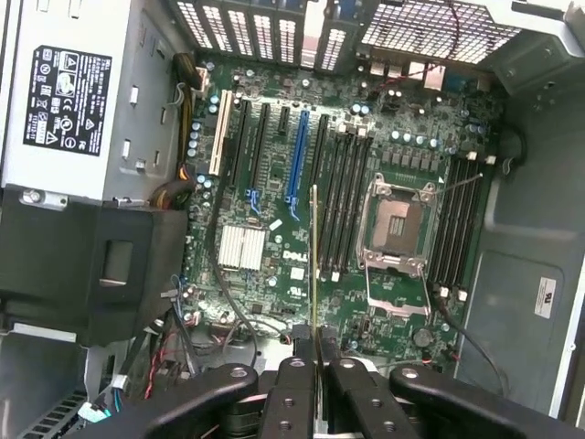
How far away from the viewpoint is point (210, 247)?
37.9 cm

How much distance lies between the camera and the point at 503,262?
343mm

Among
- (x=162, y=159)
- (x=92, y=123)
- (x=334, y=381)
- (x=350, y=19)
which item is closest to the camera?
(x=334, y=381)

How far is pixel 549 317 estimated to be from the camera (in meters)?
0.273

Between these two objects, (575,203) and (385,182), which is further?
(385,182)

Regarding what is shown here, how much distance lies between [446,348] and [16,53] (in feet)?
1.498

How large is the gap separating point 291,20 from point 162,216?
18.3cm

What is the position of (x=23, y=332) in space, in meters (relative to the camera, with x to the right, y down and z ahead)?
(-0.190, 0.077, 0.251)

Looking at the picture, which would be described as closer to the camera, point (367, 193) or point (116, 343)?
point (116, 343)

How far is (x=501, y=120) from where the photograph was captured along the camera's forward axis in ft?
1.243

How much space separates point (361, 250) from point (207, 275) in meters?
0.167

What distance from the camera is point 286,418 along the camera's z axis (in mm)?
77

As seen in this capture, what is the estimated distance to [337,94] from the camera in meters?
0.376

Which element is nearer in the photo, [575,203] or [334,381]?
[334,381]

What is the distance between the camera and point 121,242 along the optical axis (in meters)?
0.251

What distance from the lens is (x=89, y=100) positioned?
0.231 meters

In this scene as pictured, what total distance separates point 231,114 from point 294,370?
31.8 centimetres

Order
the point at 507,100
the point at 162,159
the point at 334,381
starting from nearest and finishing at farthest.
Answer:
the point at 334,381 → the point at 162,159 → the point at 507,100

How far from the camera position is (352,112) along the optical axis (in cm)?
37.4

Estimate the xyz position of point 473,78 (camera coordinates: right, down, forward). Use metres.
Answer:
(0.185, -0.148, 0.361)

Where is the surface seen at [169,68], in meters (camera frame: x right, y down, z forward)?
(-0.107, -0.137, 0.313)

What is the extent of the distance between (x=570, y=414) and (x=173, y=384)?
304 mm

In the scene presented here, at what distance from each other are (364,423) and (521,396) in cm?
28.7
